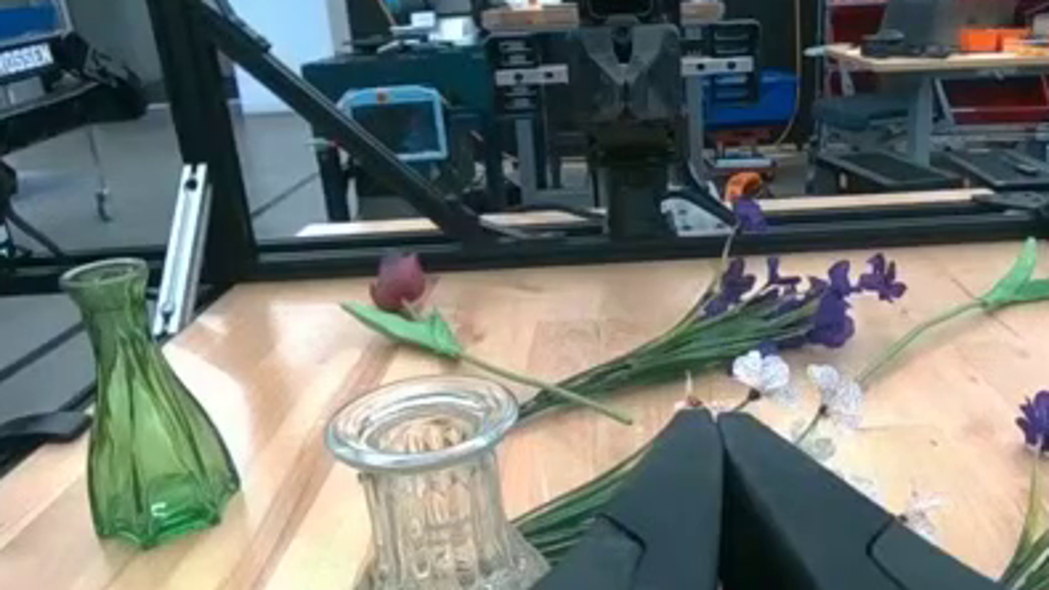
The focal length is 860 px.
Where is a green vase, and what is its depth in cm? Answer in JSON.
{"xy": [163, 471], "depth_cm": 39.5}
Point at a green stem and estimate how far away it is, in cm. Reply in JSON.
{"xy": [582, 399], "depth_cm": 50.4}
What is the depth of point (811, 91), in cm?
427.1
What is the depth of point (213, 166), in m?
0.705
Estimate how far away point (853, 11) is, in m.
4.072
